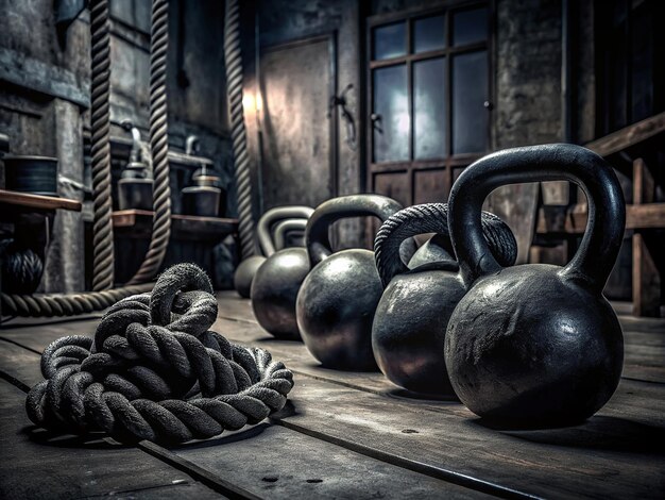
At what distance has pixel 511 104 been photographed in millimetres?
6730

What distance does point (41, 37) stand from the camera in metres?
4.84

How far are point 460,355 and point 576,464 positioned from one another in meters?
0.36

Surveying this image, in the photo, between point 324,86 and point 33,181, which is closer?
point 33,181

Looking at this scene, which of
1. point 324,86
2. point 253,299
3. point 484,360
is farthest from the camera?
point 324,86

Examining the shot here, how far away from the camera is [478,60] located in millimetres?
7031

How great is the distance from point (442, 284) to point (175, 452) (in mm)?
858

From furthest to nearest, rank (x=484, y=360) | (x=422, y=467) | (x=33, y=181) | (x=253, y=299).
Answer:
(x=33, y=181) → (x=253, y=299) → (x=484, y=360) → (x=422, y=467)

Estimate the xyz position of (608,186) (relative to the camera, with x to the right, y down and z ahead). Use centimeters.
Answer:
(61, -14, 145)

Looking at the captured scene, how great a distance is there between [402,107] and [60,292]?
14.1ft

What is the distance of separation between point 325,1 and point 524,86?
107 inches

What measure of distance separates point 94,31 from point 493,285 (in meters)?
3.86

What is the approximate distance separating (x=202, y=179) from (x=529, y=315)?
5.22 m

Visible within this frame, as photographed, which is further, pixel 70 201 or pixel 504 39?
pixel 504 39

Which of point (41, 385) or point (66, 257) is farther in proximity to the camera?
point (66, 257)

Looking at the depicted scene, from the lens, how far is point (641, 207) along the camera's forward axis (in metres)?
4.02

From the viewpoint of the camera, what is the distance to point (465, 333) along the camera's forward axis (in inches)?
58.7

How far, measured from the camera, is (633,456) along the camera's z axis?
4.20 feet

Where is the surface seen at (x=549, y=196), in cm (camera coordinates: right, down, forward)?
(219, -54, 658)

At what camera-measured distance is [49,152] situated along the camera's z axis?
4910 millimetres

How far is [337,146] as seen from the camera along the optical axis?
7.84m

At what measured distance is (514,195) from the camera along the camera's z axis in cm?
659

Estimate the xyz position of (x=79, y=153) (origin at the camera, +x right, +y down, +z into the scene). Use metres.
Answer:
(-2.01, -0.76, 5.18)
